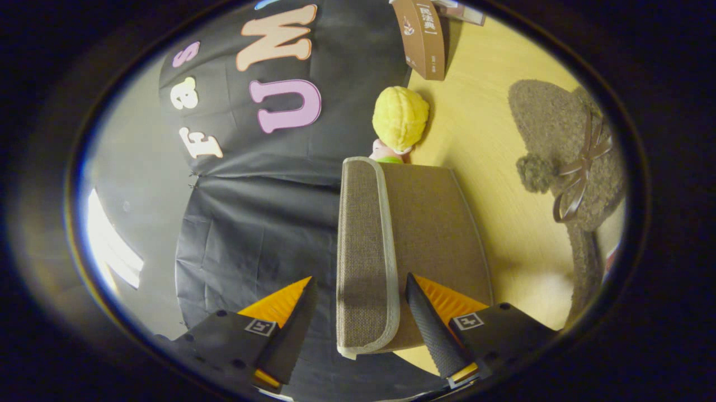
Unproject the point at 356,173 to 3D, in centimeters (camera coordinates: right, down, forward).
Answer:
(-0.7, -4.7, 21.7)

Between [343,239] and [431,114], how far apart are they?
34.4 cm

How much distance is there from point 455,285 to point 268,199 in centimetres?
98.0

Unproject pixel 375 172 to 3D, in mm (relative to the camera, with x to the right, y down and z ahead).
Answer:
(15, -50, 219)

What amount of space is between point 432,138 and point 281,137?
2.354 feet

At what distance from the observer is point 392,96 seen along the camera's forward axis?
12.07 inches

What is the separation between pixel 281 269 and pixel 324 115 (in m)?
0.82

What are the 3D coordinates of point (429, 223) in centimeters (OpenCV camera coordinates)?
(7.7, 2.0, 20.1)

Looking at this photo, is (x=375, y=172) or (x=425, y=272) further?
(x=375, y=172)

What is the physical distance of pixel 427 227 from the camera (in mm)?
198

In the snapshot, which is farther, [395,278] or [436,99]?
[436,99]

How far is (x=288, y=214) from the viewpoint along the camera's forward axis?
2.930 ft

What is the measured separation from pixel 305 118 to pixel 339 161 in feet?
1.03

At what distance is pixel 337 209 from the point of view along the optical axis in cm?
92.8

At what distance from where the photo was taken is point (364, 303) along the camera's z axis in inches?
5.21

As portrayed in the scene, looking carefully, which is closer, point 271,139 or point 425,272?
point 425,272

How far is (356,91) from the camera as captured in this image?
55.7 cm

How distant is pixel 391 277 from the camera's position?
14.7cm

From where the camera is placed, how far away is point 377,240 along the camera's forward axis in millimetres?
169

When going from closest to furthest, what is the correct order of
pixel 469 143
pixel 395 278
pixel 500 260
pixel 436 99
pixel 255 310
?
pixel 255 310, pixel 395 278, pixel 500 260, pixel 469 143, pixel 436 99

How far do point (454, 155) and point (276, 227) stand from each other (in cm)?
86.1

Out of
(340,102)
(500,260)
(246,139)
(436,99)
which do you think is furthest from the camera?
(246,139)

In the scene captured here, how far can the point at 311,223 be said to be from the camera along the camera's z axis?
88.6 centimetres
